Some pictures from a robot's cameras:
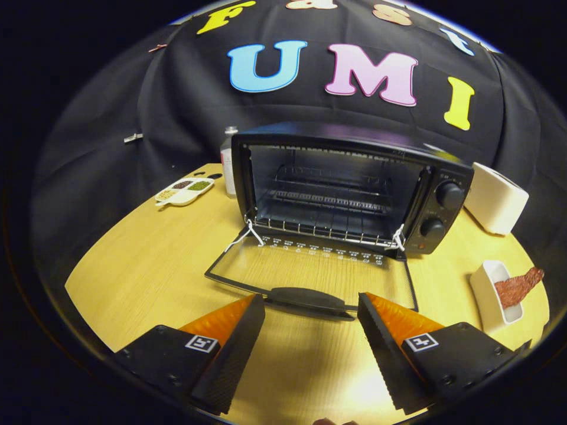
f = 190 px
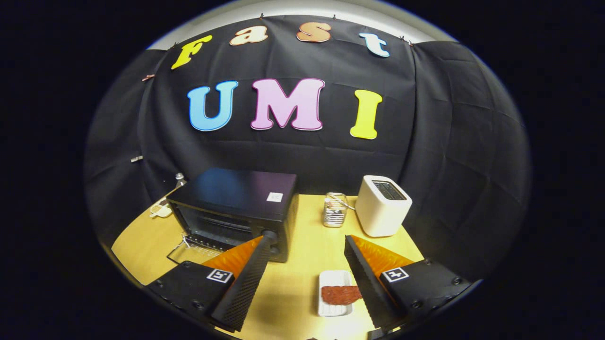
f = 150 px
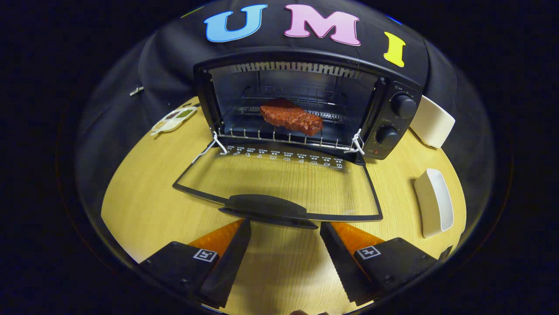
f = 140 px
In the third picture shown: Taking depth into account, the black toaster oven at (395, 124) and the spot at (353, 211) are 16.0 cm apart.
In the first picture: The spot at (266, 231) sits 29.1 cm from the camera.
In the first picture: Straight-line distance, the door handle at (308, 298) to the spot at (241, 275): 11.8 cm.
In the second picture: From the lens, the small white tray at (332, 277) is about 26.8 cm away.
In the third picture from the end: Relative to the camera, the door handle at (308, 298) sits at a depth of 19.1 cm.
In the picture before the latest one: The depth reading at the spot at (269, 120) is 71.8 cm.
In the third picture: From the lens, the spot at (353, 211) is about 17.5 cm away.
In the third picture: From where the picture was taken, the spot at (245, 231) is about 12.1 cm away.
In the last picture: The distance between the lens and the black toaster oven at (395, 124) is 15.8 cm.
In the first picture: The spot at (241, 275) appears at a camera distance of 26.8 cm.
